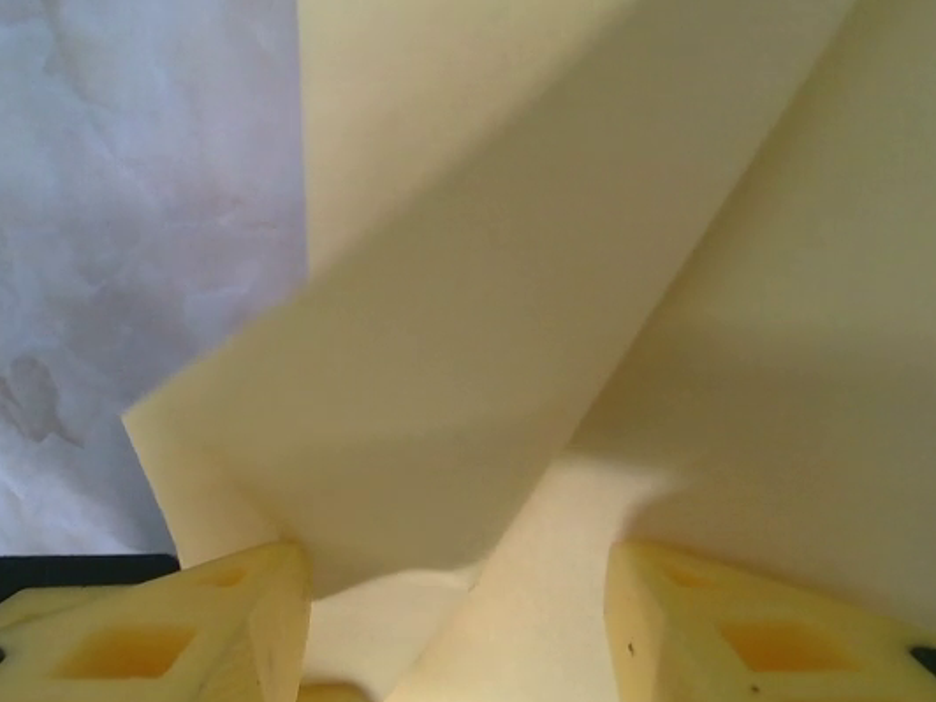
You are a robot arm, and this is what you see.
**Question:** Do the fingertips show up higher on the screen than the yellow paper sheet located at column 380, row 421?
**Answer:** no

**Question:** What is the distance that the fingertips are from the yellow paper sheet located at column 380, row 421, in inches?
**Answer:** 1

